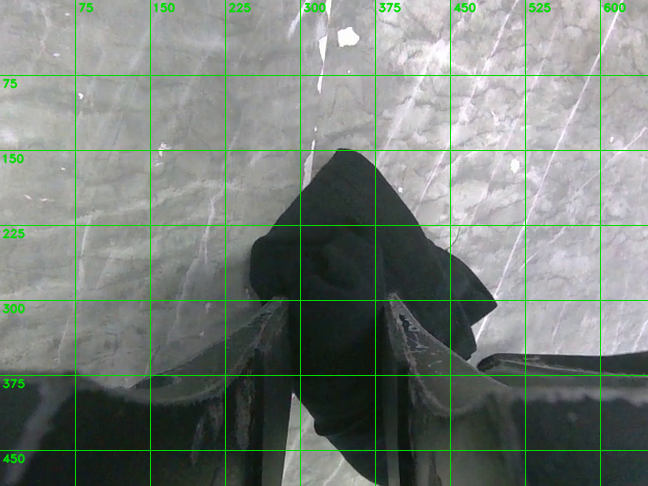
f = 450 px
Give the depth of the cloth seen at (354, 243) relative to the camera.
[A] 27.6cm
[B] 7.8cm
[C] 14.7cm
C

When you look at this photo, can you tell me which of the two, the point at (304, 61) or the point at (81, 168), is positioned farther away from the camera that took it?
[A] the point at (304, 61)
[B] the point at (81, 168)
A

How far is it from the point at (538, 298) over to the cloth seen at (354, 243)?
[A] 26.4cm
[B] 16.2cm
B

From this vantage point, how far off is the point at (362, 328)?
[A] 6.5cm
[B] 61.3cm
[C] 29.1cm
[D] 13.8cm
D

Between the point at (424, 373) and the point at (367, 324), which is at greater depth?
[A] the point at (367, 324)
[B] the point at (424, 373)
A

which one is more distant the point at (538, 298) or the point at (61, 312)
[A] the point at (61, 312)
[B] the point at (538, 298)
B

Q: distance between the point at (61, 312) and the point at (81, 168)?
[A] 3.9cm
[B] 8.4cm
A

